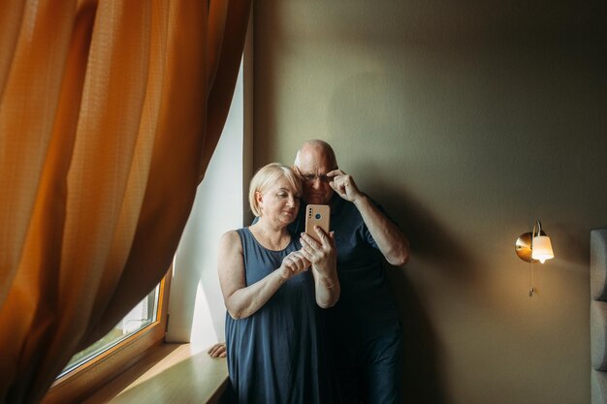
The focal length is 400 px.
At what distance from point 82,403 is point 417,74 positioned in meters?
1.90

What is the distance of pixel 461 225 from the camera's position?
1.95 metres

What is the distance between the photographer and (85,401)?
128cm

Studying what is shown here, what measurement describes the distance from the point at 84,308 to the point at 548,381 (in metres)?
2.09

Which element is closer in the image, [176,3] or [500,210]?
[176,3]

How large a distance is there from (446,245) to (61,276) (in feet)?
5.63

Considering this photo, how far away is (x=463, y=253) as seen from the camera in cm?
196

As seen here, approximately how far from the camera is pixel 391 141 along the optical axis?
6.47 ft

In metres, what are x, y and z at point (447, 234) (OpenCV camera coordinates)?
(0.70, 0.16, 1.96)

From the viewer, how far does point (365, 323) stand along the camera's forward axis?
174 centimetres

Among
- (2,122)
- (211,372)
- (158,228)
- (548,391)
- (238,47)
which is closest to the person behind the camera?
(2,122)

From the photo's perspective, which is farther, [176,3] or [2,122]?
[176,3]

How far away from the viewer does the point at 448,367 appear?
1.94 metres

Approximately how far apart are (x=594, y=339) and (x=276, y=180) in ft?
5.25

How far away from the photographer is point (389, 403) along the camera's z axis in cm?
169

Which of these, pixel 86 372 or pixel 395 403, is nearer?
pixel 86 372

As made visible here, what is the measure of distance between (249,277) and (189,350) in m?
0.63

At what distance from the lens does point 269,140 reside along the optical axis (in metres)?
2.03

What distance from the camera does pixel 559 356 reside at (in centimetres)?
191

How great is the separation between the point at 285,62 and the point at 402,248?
108 cm

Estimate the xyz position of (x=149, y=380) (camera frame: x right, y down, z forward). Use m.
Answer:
(-0.56, 0.65, 1.47)

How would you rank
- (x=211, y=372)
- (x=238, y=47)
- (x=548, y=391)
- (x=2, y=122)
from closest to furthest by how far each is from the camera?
(x=2, y=122) < (x=238, y=47) < (x=211, y=372) < (x=548, y=391)

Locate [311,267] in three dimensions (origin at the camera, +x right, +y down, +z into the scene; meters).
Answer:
(0.03, 0.24, 1.49)
